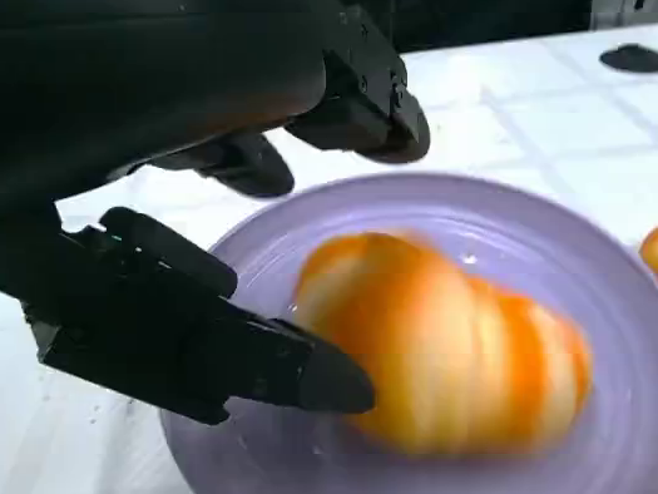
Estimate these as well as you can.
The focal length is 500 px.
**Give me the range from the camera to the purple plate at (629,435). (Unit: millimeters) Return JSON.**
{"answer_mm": 162}

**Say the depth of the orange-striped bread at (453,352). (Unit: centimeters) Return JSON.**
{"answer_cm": 14.2}

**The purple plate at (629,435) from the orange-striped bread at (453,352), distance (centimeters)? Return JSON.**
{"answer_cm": 7.4}

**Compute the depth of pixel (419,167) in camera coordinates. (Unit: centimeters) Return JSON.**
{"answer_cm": 31.8}

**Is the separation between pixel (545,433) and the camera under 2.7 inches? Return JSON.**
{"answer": false}

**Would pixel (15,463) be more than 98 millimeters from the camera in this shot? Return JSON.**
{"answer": true}

